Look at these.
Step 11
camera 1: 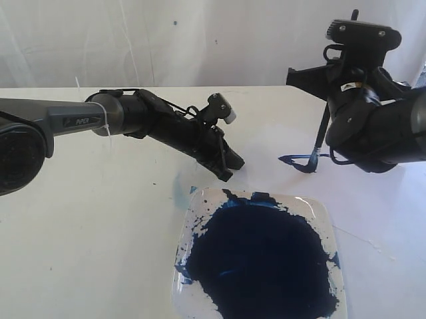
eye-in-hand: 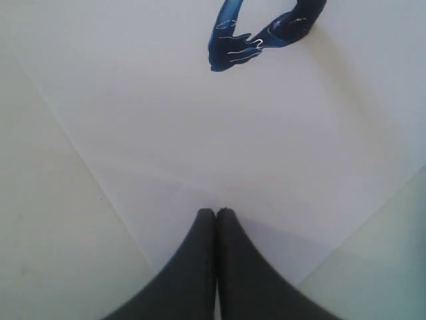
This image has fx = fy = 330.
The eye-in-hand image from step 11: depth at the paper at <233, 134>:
15.9 centimetres
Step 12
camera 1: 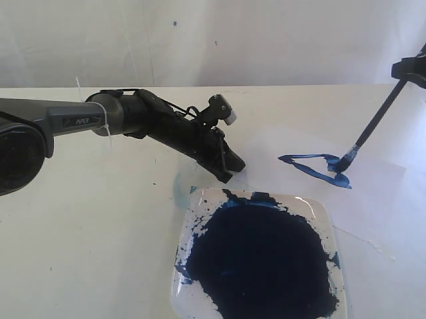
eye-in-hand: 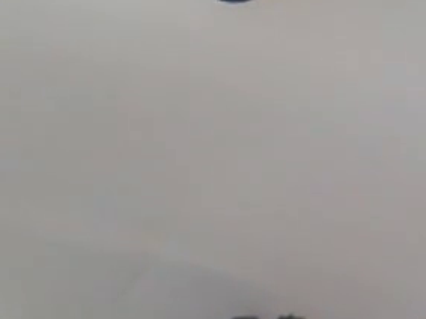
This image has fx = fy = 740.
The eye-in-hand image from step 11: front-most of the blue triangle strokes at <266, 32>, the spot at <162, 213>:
The spot at <162, 213>
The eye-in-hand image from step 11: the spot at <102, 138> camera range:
14.8 centimetres
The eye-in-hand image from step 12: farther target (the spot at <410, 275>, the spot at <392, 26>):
The spot at <392, 26>
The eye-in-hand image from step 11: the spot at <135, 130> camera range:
15.1 centimetres
